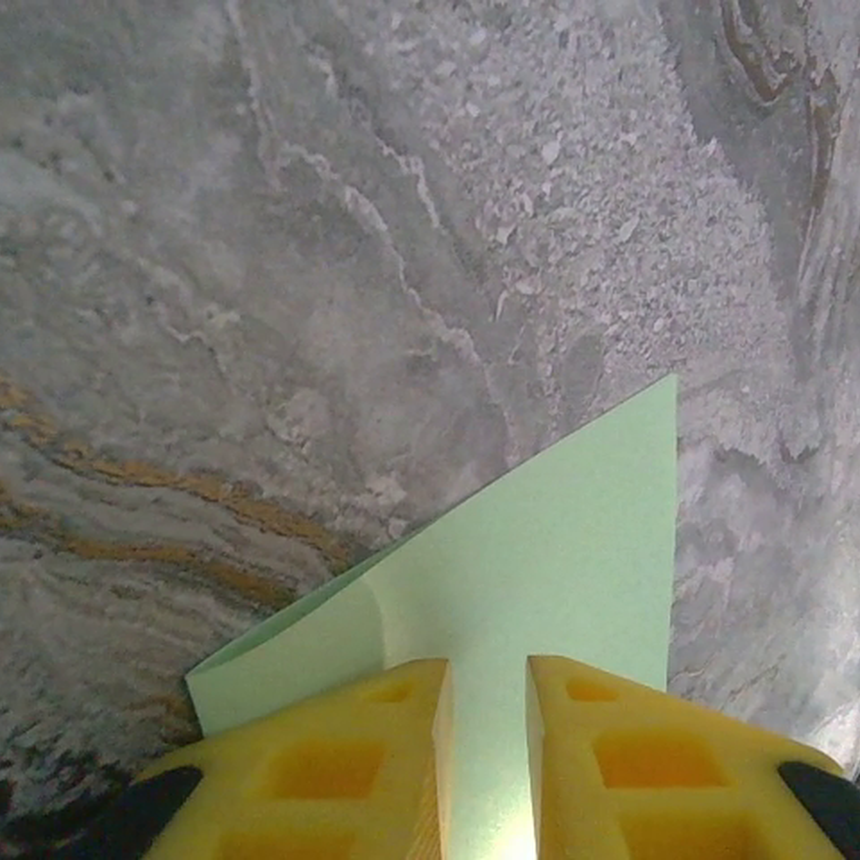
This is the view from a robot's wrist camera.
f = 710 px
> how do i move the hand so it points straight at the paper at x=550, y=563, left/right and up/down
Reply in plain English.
Depth aside, aligning with the paper at x=550, y=563 needs a move of 1.1 cm right and 0.4 cm up.
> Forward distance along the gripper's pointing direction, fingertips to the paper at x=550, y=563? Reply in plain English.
Projected onto the approach axis, the distance from the fingertips to the paper at x=550, y=563 comes to 2.4 cm.
